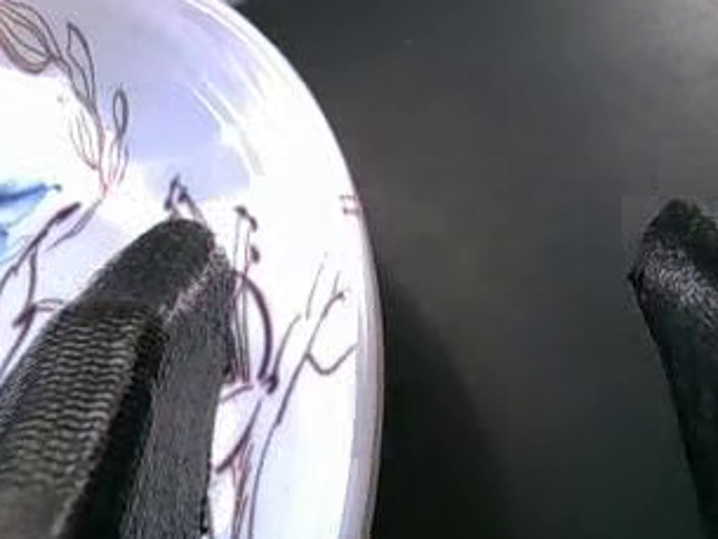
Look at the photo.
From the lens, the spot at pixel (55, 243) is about 16.5 centimetres away.
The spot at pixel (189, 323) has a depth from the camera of 8.4 centimetres.
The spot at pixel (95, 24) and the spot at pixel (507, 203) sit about 7.7 centimetres from each other.
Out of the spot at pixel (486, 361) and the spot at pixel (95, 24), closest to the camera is the spot at pixel (486, 361).
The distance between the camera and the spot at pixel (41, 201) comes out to 17.3 centimetres.
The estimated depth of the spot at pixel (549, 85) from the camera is 15.9 centimetres.
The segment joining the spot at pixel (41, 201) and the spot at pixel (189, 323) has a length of 10.0 centimetres.
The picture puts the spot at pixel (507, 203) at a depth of 14.8 centimetres.
